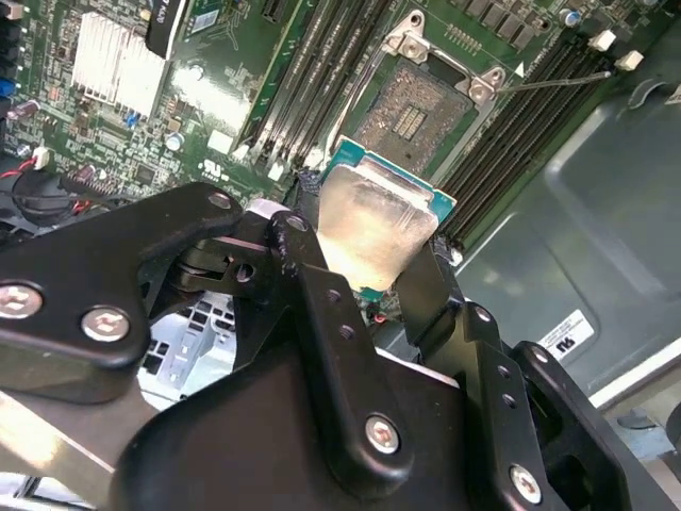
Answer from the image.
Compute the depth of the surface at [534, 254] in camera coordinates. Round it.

0.25 m

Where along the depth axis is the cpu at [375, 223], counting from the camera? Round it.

0.14 m

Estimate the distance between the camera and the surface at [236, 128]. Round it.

0.26 m

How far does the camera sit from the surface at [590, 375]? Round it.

0.18 m

